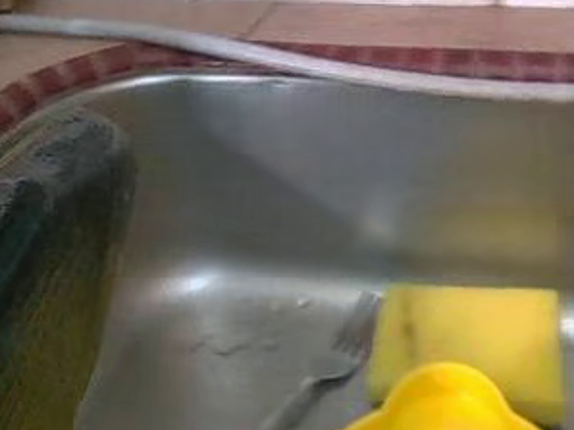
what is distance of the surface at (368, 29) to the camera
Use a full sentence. Relative to the camera, the surface at (368, 29) sits at a depth of 42.2 centimetres.
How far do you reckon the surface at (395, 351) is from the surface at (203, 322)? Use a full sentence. The straight-line distance between the surface at (395, 351) and the surface at (203, 322) is 12.1 centimetres.
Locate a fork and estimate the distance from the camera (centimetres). (270, 423), 41.6 centimetres
